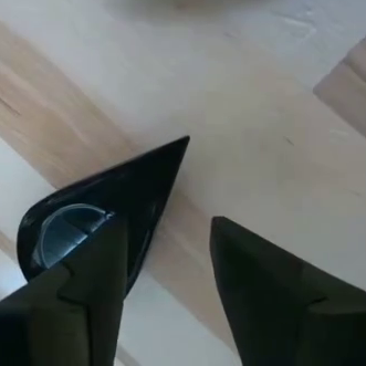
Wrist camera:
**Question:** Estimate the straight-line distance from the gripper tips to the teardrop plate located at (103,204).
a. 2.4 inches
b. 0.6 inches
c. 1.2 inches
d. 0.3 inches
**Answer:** c

